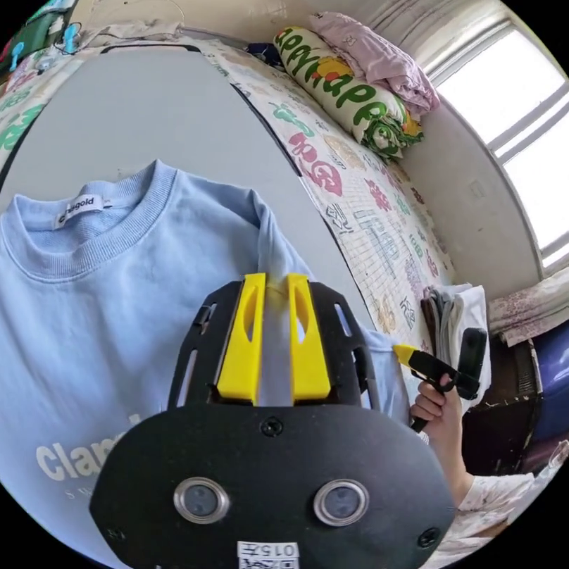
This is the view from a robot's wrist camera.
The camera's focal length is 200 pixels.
Q1. Please give distance of point <411, 327> from the smooth grey board at <141, 117>.
[a] 72in
[b] 41in
[c] 126in
A1. [b] 41in

Q2. Does the camera see the smooth grey board at <141, 117> from a shorter distance than point <397, 281>?
[a] Yes
[b] No
A2. [a] Yes

Q3. Using depth, how far is point <205, 113> from point <317, 149>?
[a] 11in
[b] 18in
A3. [b] 18in

Q4. Which sits closer to the camera, point <201, 163> or point <317, 149>, in this frame?
[a] point <317, 149>
[b] point <201, 163>
A4. [b] point <201, 163>

Q5. Which one's further back, point <411, 327> or point <403, 227>?
[a] point <403, 227>
[b] point <411, 327>
A5. [a] point <403, 227>

Q6. Of the two, point <414, 248> and point <205, 113>, which one is farther back?
[a] point <205, 113>
[b] point <414, 248>
A6. [b] point <414, 248>

Q7. I'm wondering how far point <397, 281> is from point <414, 248>.
[a] 82in
[b] 17in
[c] 180in
[d] 38in
A7. [b] 17in

